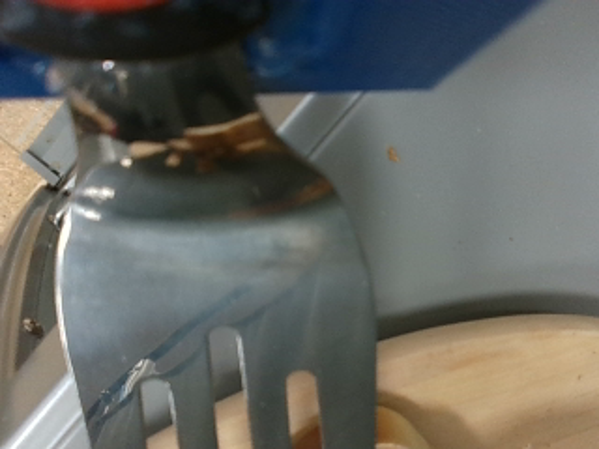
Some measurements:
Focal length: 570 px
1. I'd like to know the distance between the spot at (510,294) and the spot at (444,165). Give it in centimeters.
4.0 centimeters
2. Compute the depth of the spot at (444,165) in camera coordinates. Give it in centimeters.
13.4 centimeters
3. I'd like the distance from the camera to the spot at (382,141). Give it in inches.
5.1 inches
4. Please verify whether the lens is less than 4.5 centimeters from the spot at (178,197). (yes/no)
no
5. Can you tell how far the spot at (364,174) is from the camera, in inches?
5.2 inches
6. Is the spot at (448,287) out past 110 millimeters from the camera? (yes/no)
yes
